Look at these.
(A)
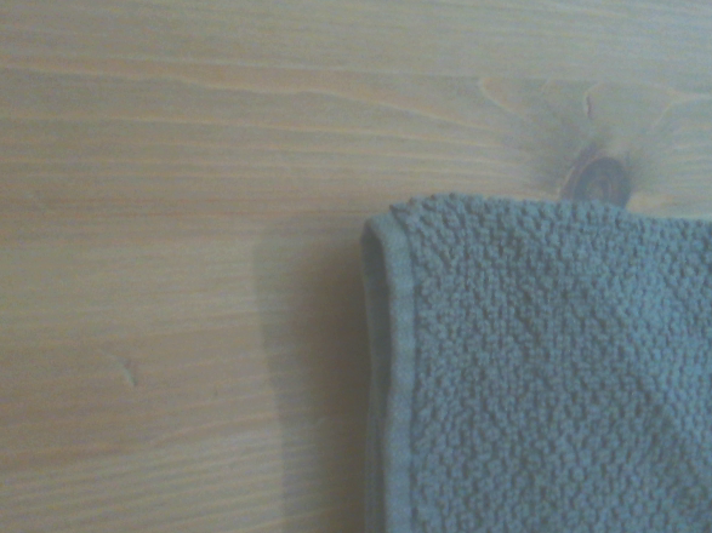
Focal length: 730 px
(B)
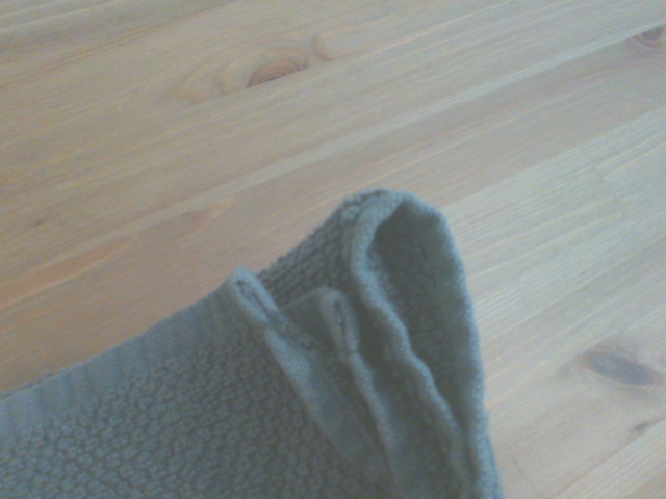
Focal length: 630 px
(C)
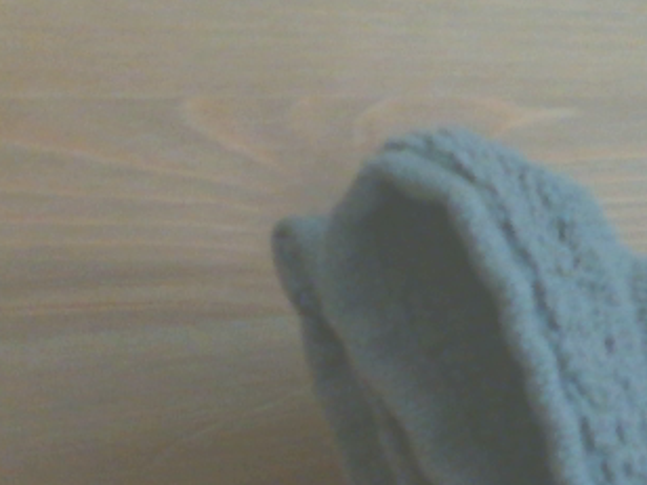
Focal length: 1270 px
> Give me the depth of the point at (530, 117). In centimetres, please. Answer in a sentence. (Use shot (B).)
The depth of the point at (530, 117) is 34 cm.
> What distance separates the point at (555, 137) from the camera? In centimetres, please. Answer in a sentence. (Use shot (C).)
Measured from the camera, the point at (555, 137) is 29 cm away.
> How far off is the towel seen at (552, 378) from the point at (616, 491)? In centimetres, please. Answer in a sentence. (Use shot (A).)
The point at (616, 491) and the towel seen at (552, 378) are 4 cm apart.
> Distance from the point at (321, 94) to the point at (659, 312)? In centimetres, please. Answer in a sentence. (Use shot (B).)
The distance separating the point at (659, 312) and the point at (321, 94) is roughly 21 cm.
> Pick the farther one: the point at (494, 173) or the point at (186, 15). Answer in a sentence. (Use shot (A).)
Of the point at (494, 173) and the point at (186, 15), the more remote from the camera is the point at (494, 173).
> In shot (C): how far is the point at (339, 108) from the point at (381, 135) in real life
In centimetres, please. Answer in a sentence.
The point at (381, 135) and the point at (339, 108) are 1 cm apart.
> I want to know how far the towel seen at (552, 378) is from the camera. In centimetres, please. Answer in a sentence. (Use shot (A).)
The camera is separated from the towel seen at (552, 378) by 19 cm.
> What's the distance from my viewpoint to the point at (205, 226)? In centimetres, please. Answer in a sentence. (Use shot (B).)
From where the picture was taken, the point at (205, 226) is about 28 cm away.
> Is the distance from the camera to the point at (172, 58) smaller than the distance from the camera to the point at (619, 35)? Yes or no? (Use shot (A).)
Yes.
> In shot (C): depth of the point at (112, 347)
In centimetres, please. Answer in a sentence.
The estimated depth of the point at (112, 347) from the camera is 23 cm.
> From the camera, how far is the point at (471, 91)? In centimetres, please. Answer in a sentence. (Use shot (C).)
The range from the camera to the point at (471, 91) is 28 cm.
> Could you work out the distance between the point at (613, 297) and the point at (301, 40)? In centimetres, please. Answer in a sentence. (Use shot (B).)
A string stretched from the point at (613, 297) to the point at (301, 40) would measure 21 cm.
